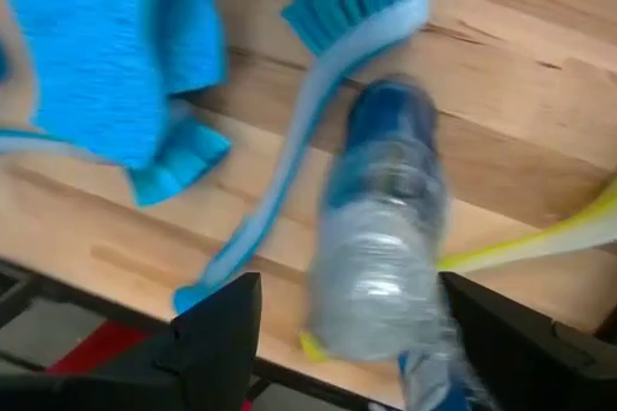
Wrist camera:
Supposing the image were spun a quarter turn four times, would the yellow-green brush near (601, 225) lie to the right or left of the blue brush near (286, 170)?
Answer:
Right
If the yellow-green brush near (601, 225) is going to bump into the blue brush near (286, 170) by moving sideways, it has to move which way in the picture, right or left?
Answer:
Left
